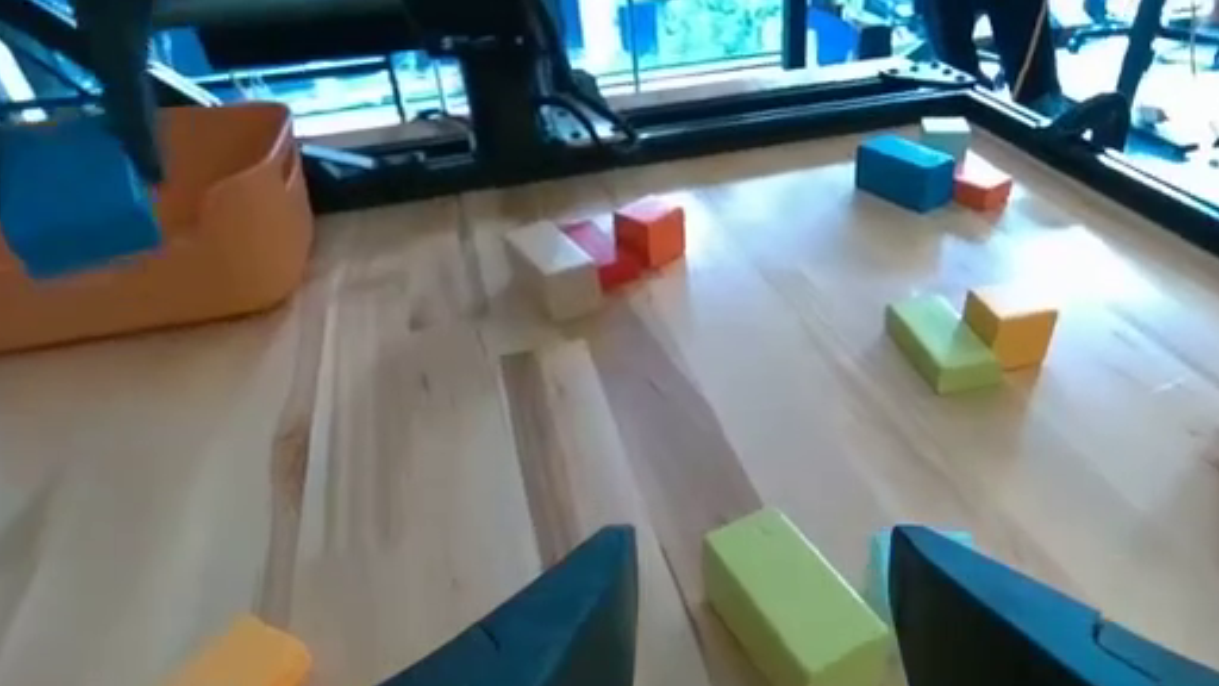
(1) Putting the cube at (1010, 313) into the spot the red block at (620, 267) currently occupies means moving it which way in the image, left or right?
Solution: left
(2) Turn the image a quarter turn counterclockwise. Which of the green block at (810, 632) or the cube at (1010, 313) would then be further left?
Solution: the cube
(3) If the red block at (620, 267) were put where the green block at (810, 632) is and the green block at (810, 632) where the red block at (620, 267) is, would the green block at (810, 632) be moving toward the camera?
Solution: no
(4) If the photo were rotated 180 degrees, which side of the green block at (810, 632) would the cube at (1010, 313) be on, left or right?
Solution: left
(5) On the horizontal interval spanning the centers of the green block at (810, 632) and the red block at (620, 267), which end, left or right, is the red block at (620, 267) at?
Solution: left
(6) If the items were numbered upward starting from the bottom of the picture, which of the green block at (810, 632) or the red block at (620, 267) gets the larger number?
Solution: the red block
